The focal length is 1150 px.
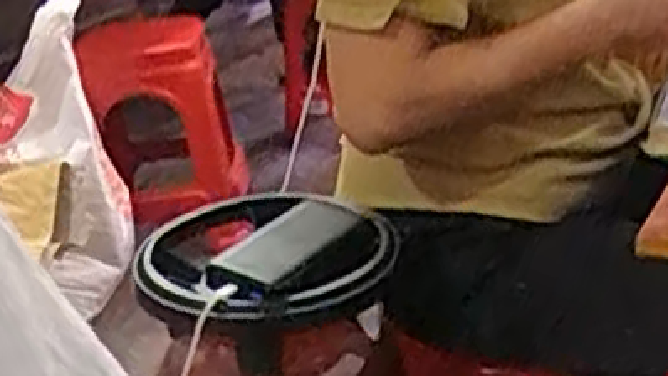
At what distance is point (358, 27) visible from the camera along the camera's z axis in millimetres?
899

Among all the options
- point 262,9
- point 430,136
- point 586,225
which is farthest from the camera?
point 262,9

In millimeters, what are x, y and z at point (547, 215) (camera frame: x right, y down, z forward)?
(198, 26, 1067)

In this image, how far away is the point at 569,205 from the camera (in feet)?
3.51

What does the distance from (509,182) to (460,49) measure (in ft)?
0.53

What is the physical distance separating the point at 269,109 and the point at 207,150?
2.417ft

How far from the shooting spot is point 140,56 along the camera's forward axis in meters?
2.41

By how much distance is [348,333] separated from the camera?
3.216 feet

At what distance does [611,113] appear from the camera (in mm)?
999

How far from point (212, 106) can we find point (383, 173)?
1.22 metres

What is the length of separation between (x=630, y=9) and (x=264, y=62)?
6.065 ft

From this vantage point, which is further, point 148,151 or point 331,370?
point 148,151

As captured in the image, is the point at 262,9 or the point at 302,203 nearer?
the point at 302,203

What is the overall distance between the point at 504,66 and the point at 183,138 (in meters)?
1.43

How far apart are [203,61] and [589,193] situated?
4.572 feet

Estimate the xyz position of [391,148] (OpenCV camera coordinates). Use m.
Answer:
(0.051, -0.035, 1.009)

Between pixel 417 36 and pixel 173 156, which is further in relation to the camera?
pixel 173 156

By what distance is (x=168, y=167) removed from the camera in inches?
90.43

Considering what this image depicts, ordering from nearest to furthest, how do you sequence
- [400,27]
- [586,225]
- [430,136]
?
[400,27] < [430,136] < [586,225]

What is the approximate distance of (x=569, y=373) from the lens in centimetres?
120.0

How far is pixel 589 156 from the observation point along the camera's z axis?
103.0 centimetres

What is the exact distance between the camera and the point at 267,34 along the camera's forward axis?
114.04 inches

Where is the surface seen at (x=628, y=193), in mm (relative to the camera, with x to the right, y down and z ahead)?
(260, 5, 1022)
